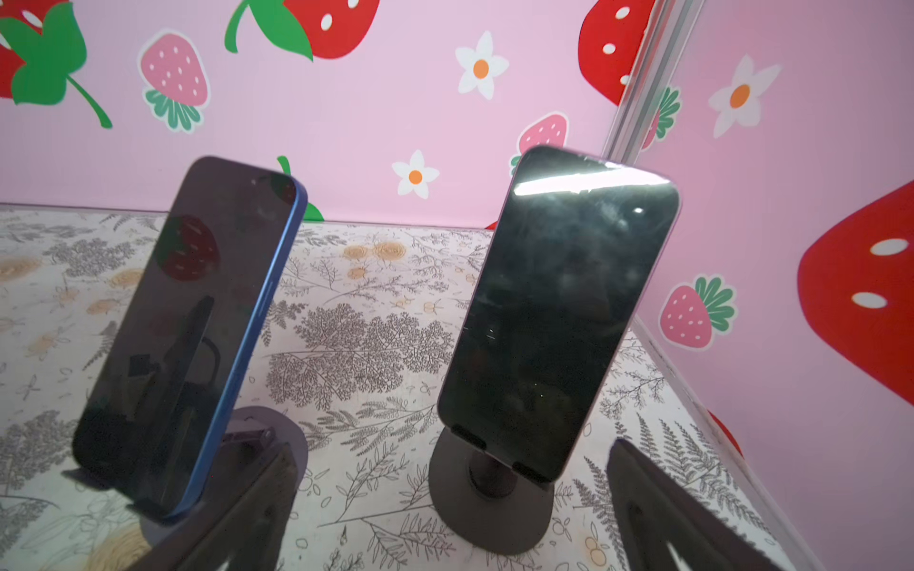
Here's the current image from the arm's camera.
If the gripper swept sideways toward the phone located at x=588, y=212, which of its sides, left or right, would the gripper reach first, as seen from the camera?
[1] left
[2] right
[1]
If someone said the camera shows the phone on the gripper's right, would you disagree or agree?
[1] disagree
[2] agree
[2]
